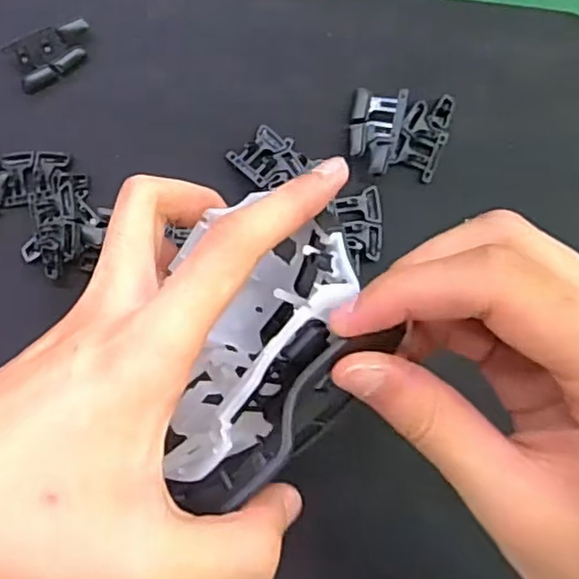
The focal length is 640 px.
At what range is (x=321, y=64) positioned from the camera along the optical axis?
330 millimetres

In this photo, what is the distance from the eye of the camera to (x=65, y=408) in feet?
0.601

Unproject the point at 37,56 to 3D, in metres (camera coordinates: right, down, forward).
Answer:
(-0.129, -0.118, 0.294)

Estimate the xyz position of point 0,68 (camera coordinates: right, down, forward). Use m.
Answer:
(-0.151, -0.115, 0.299)

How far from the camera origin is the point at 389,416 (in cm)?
21.2

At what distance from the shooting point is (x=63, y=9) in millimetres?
304

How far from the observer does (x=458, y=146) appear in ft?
1.112

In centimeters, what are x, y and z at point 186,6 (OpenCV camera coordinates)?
(-5.5, -15.0, 31.4)

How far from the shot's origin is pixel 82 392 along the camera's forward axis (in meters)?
0.185

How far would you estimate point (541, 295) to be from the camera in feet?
0.606

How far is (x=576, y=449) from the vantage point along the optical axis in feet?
0.642

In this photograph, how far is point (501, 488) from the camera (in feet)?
0.666
